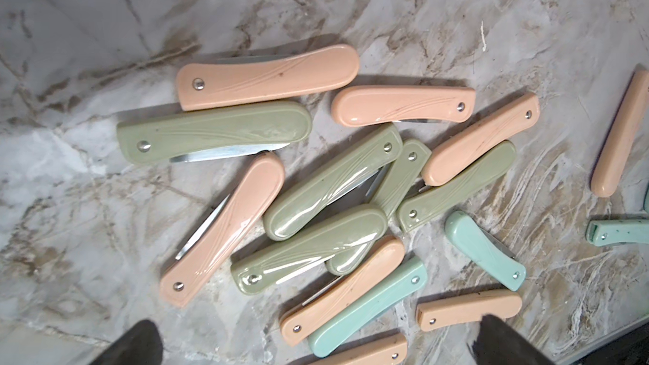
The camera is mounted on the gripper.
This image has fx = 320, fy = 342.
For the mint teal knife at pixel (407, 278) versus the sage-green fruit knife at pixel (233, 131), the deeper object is the mint teal knife.
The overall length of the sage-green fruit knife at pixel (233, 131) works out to 10 centimetres.
